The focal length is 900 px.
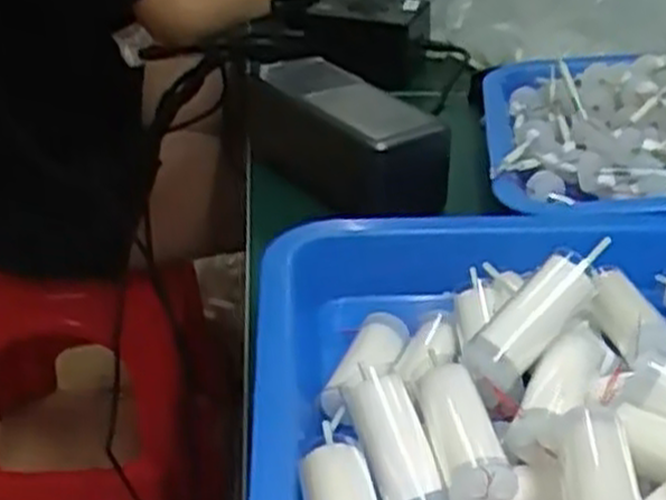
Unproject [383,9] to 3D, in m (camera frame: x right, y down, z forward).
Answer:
(0.036, -0.172, 0.642)

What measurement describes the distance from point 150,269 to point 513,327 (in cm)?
63.5

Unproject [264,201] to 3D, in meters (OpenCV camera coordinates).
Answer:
(-0.035, -0.025, 0.472)

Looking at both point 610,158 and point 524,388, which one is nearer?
point 524,388

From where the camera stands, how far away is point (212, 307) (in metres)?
1.374

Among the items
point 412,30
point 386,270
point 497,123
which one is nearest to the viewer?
point 386,270

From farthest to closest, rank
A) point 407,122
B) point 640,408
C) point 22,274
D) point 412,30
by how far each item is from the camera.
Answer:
point 22,274, point 412,30, point 407,122, point 640,408

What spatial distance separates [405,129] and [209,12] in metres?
0.343

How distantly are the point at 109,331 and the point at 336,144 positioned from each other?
621 mm

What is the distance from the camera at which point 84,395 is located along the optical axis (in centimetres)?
143.3

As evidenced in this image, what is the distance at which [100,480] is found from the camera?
112.7 cm

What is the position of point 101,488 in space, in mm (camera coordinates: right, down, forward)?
(-285, 294, 1130)

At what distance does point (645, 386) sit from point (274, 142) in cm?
30.4

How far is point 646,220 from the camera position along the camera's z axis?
0.414m

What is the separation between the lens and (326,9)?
653mm

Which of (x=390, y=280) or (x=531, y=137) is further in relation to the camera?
(x=531, y=137)

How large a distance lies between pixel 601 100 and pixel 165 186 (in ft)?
1.957

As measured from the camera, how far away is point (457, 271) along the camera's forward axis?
404 millimetres

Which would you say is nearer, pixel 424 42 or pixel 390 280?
pixel 390 280

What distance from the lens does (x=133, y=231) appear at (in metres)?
0.825

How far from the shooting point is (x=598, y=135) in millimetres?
495

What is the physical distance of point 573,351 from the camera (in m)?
0.304

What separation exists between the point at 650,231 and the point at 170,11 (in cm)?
49.5
